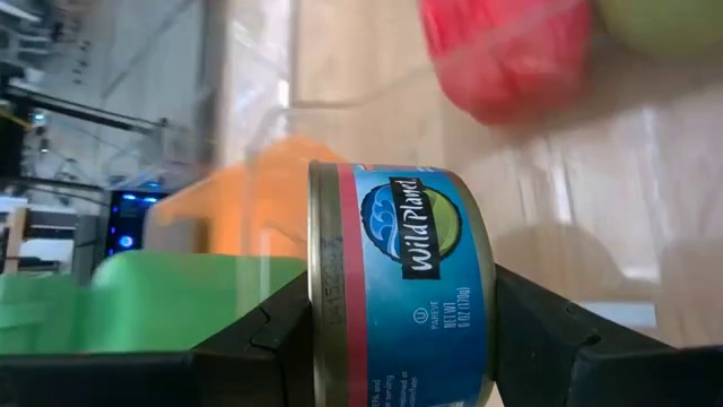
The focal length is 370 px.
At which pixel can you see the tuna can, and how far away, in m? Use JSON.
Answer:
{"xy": [395, 282], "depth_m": 0.079}

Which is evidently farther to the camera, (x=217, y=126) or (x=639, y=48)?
(x=217, y=126)

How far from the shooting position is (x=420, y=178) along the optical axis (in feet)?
0.319

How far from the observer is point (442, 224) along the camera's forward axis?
87mm

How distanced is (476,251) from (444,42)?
0.115 metres

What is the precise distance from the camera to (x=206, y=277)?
0.215 metres

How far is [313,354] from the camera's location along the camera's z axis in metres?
0.078

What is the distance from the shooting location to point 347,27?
30.6cm

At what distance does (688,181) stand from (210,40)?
19.68 inches

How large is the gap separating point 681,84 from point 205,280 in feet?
0.832

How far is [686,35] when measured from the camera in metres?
0.127

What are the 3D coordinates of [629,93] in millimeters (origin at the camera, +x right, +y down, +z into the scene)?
(122, -52, 166)

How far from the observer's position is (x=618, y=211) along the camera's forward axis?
163 millimetres

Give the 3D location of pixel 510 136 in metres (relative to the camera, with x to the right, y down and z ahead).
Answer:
(0.080, -0.039, 0.201)

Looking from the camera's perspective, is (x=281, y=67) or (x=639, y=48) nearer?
(x=639, y=48)

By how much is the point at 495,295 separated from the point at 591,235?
0.371 feet

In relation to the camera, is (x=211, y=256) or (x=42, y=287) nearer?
(x=42, y=287)

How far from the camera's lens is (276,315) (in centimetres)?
7.0
